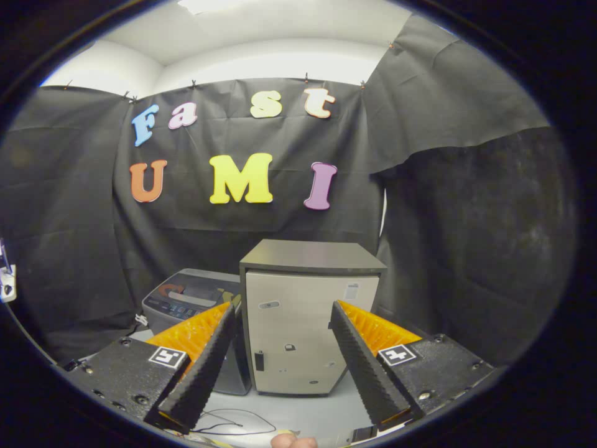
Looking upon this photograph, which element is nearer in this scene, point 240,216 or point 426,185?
point 426,185

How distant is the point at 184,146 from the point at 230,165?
0.345 meters

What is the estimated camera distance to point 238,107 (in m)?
0.946

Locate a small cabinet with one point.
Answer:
(309, 317)

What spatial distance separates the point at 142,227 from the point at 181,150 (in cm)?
64.1

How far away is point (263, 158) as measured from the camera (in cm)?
102.7

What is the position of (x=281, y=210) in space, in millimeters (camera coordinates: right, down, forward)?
(-93, -84, 1097)

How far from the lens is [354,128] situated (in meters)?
1.023

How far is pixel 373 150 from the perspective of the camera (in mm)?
946

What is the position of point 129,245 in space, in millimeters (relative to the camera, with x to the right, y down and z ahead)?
(-1211, 174, 1045)

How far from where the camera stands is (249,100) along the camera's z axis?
3.081 feet

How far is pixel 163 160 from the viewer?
3.187 feet

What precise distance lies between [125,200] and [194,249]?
66.3cm

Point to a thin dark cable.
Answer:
(238, 423)

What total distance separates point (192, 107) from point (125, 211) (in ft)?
2.979

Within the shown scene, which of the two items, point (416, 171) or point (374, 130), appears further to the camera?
point (374, 130)

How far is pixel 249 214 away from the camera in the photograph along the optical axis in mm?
1089

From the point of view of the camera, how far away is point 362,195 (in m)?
1.062
